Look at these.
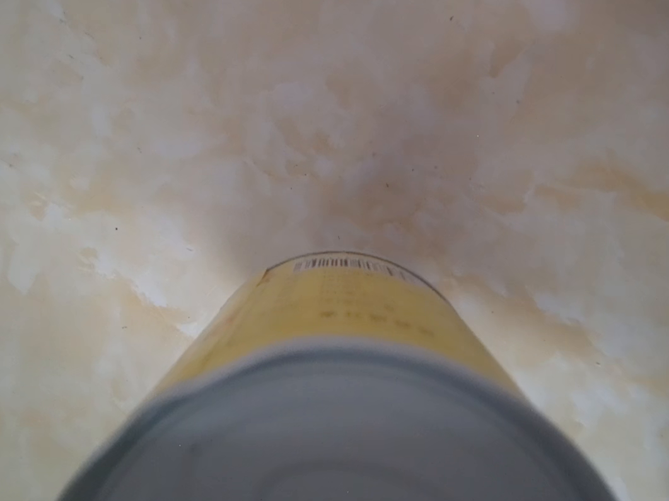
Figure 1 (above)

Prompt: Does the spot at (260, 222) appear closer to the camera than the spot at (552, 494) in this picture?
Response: No.

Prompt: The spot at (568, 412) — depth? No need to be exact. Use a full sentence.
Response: The spot at (568, 412) sits 15 cm from the camera.

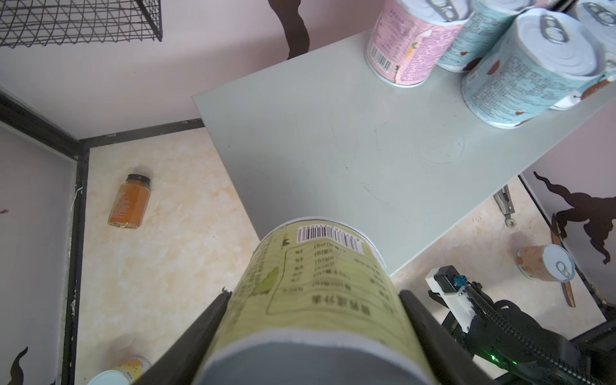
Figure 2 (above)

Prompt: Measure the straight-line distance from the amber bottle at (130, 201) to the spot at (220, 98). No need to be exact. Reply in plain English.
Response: Straight-line distance, the amber bottle at (130, 201) to the spot at (220, 98): 41 cm.

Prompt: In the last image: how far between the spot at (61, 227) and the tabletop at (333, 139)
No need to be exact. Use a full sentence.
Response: The 3D distance between the spot at (61, 227) and the tabletop at (333, 139) comes to 67 cm.

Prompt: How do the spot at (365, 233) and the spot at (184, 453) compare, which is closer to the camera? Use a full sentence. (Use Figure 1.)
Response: Comparing how far the spot at (365, 233) and the spot at (184, 453) are from the camera, the nearer is the spot at (184, 453).

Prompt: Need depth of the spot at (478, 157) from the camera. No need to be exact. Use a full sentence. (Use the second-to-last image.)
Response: Seen from the camera, the spot at (478, 157) lies at a depth of 14 cm.

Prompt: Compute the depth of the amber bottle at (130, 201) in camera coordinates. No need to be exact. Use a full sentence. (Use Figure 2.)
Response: The camera sees the amber bottle at (130, 201) at a depth of 46 cm.

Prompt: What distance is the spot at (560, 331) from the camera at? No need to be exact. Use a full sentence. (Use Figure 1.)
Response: Measured from the camera, the spot at (560, 331) is 15 cm away.

